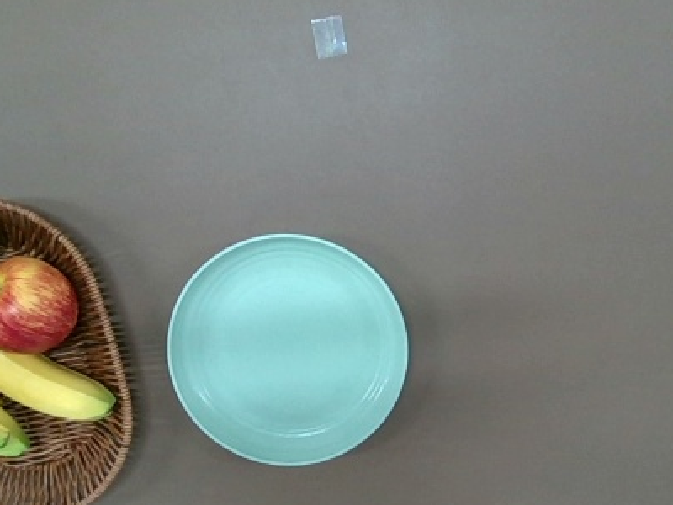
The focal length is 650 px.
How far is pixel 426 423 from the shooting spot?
0.566m

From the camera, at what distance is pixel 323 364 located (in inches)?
21.87

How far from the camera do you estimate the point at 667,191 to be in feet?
1.754

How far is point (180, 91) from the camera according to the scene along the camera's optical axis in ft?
1.751

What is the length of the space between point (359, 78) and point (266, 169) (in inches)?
4.09

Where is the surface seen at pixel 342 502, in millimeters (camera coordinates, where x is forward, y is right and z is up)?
(577, 5, -227)

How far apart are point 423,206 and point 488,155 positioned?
0.219 ft

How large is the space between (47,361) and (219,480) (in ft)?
0.592

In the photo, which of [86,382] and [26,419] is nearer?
[86,382]

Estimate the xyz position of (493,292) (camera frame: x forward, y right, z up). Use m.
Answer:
(0.550, 0.134, -0.034)

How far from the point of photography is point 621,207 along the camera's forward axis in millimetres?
537

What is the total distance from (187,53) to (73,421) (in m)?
0.326

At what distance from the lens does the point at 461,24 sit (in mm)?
522

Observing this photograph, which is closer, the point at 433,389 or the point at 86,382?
the point at 86,382

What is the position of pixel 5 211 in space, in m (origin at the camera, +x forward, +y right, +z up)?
(0.515, -0.257, 0.032)

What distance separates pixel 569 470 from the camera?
568 millimetres

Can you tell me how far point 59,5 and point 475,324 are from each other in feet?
1.385

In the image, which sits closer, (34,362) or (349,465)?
(34,362)

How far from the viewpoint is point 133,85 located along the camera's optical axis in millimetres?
534

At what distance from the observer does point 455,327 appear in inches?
21.83

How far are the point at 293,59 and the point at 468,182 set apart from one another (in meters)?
0.172
